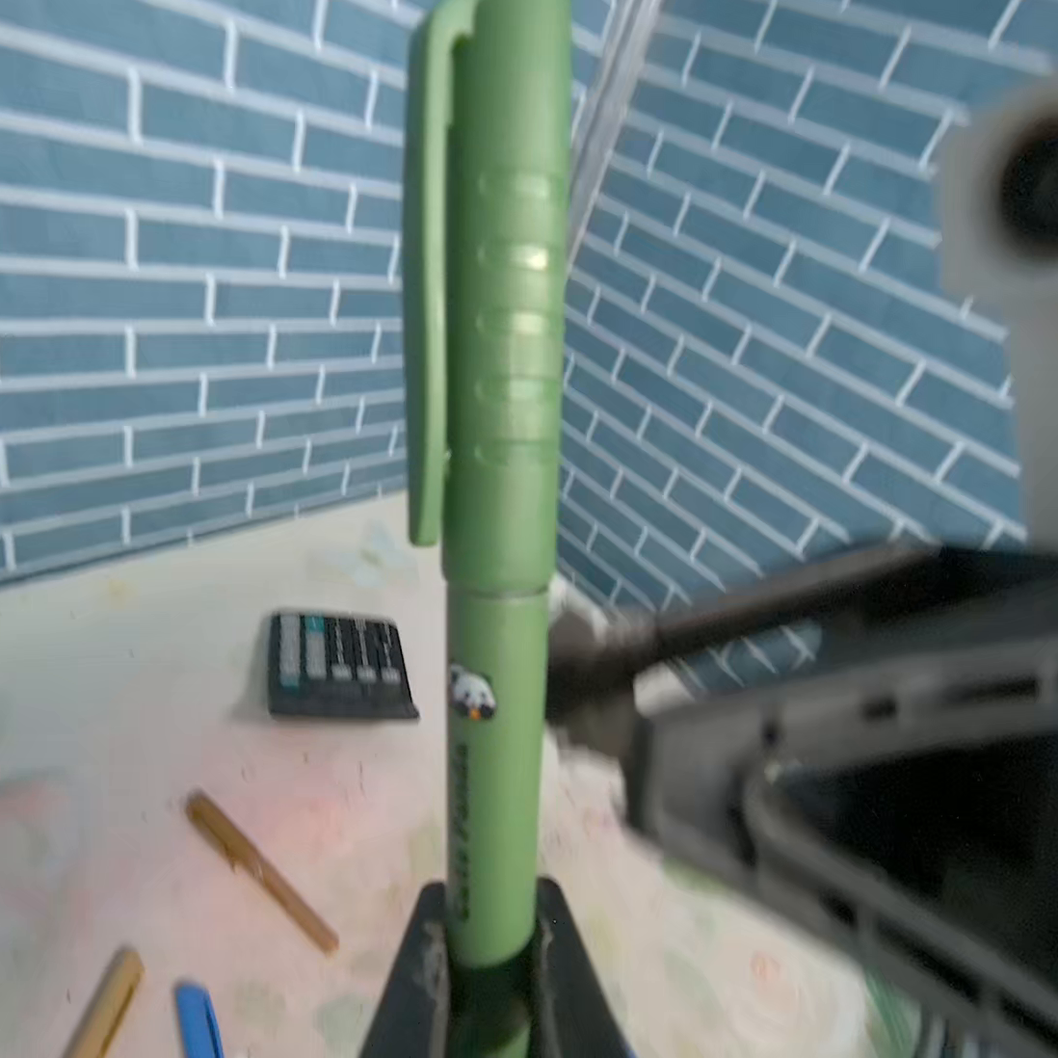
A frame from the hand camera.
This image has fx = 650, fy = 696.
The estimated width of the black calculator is 11.7 cm.
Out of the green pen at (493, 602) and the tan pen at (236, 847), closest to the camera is the green pen.
